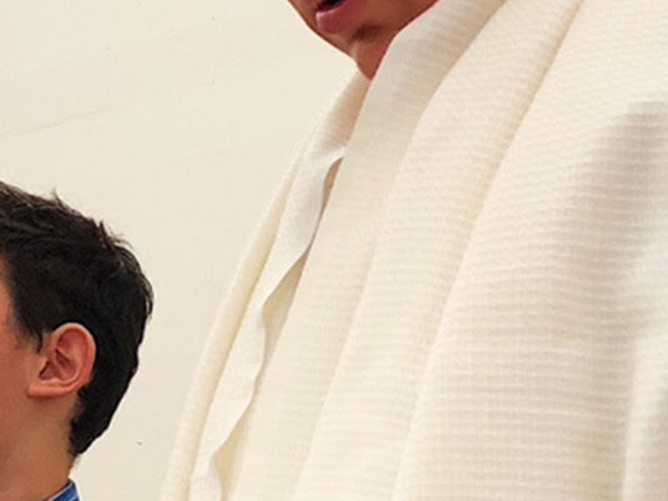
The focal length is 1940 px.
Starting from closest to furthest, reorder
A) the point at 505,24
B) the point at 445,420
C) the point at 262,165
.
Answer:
the point at 445,420 → the point at 505,24 → the point at 262,165

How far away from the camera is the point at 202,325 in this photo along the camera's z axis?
620 centimetres

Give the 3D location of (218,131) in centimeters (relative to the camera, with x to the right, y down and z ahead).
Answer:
(-39, -40, 650)

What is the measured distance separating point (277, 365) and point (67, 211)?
2.06 meters

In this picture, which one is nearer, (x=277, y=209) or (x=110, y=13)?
(x=277, y=209)

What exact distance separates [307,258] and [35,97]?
590 cm

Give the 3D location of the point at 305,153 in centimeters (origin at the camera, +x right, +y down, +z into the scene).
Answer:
(-2, -7, 138)

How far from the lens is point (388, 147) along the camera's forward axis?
1218 mm

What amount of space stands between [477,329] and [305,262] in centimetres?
31

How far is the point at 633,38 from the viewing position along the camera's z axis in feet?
3.45

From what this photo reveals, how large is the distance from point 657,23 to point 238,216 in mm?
5268

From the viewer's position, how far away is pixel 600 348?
97 centimetres

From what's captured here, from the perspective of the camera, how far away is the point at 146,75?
6.74m

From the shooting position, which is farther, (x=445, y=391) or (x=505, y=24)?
(x=505, y=24)

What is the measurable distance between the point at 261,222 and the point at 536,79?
0.42 meters

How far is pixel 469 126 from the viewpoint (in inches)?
43.2

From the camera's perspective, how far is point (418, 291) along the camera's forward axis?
3.44ft

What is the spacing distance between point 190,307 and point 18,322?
10.8ft

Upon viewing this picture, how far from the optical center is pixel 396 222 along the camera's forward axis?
1092 mm

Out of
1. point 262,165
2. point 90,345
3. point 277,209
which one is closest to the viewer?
point 277,209

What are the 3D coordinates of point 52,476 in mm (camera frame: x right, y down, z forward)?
(-418, 337, 2869)

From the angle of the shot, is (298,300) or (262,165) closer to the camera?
(298,300)

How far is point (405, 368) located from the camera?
3.37 ft
